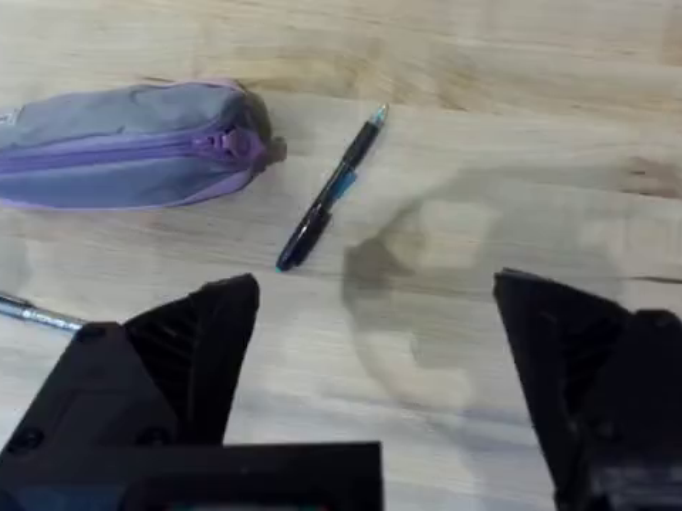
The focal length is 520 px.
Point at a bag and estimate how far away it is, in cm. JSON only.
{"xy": [144, 146], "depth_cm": 30.7}
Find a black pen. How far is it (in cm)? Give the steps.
Pixel: (314, 222)
Opposite edges: (284, 270), (387, 105)
Size in the image = √((387 - 284)² + (270 - 105)²) = 195 px
Actual size ≈ 14.3 cm
Depth = focal length × actual size / size in the image = 520 × 14.3 / 195 = 38.1 cm
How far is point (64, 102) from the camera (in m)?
0.33
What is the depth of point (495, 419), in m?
0.39
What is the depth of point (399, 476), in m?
0.40
